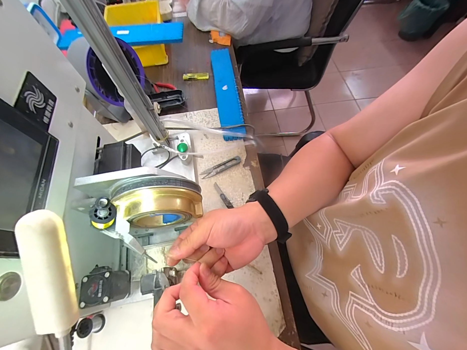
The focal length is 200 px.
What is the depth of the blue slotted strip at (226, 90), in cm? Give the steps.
Endpoints: (219, 49), (233, 131)
True size ≈ 24.0 cm
Size in pixels = sqrt((233 - 219)^2 + (131 - 49)^2) = 83 px
Depth = focal length * true size / size in pixels = 200 * 24.0 / 83 = 57.8 cm
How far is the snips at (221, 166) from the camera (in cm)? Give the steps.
Endpoints: (201, 177), (241, 159)
True size ≈ 10.6 cm
Size in pixels = sqrt((241 - 201)^2 + (177 - 159)^2) = 44 px
Depth = focal length * true size / size in pixels = 200 * 10.6 / 44 = 48.2 cm
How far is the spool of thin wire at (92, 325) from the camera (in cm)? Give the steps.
Endpoints: (75, 331), (105, 319)
True size ≈ 5.5 cm
Size in pixels = sqrt((105 - 75)^2 + (331 - 319)^2) = 32 px
Depth = focal length * true size / size in pixels = 200 * 5.5 / 32 = 34.4 cm
